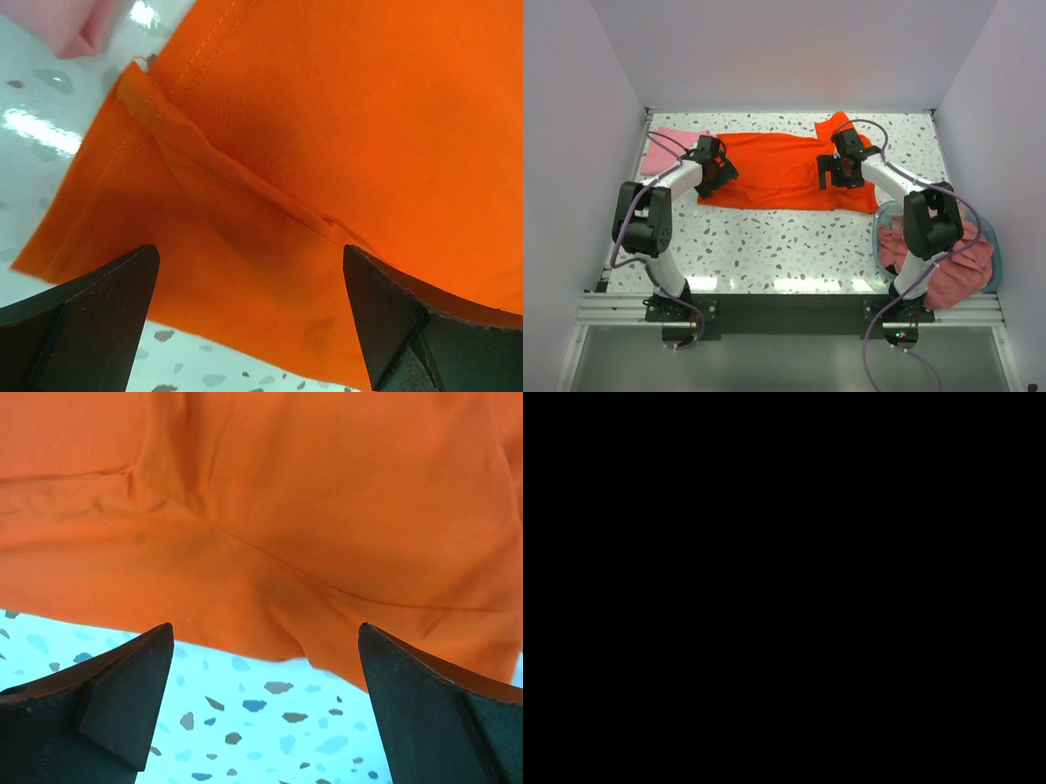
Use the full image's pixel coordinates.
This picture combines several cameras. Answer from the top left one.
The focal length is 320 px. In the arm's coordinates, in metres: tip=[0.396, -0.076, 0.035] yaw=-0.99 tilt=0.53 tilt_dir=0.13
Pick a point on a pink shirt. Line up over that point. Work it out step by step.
Pink shirt: pixel (82, 25)
Going straight down, the gripper lands at: (242, 234)
Offset right in the picture ≈ -0.054 m
Offset up in the picture ≈ 0.091 m
Picture right, in the arm's axes = (cos(yaw), sin(yaw)) = (cos(-0.99), sin(-0.99)) = (0.549, -0.836)
Picture up, in the arm's axes = (-sin(yaw), cos(yaw)) = (0.836, 0.549)
Move = offset right × picture right + offset up × picture up = -0.054 × (0.549, -0.836) + 0.091 × (0.836, 0.549) = (0.046, 0.095) m
Target = tip + move = (0.396, -0.076) + (0.046, 0.095) = (0.442, 0.019) m
Length of the move = √(0.046² + 0.095²) = 0.106 m
Lined up before the move (within 0.02 m)? 0.106 ≥ 0.02, so no
